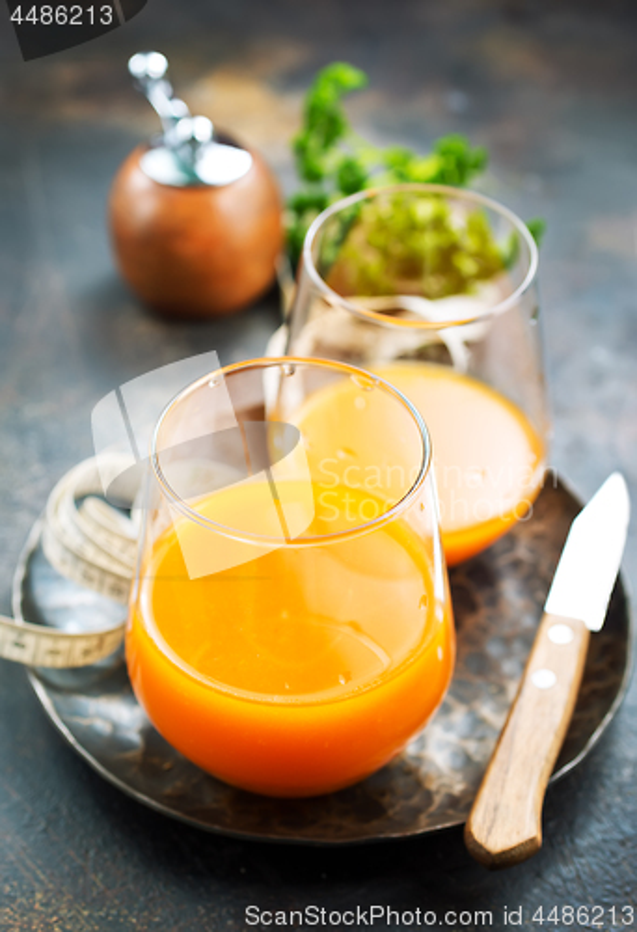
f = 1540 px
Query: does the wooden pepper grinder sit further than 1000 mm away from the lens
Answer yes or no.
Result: No.
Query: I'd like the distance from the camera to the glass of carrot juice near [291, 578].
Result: Approximately 437 mm.
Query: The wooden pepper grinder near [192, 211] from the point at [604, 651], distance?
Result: Approximately 278 mm.
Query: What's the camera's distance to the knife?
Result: Approximately 486 mm.
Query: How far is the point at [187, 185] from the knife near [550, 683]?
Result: Approximately 301 mm.
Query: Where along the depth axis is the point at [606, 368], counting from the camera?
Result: Approximately 692 mm.
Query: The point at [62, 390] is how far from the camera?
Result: Approximately 668 mm.
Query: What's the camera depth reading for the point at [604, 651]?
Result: Approximately 525 mm.
